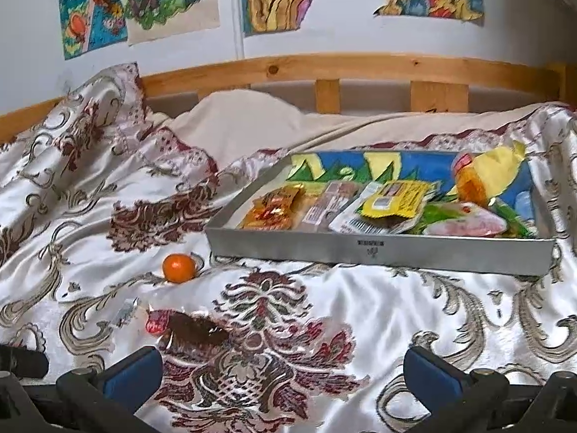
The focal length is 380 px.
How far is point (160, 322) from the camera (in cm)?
29.9
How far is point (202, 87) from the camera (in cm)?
74.1
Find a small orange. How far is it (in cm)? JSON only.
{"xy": [177, 267], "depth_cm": 35.8}
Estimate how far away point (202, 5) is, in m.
0.700
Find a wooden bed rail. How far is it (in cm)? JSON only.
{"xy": [438, 80], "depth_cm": 61.7}
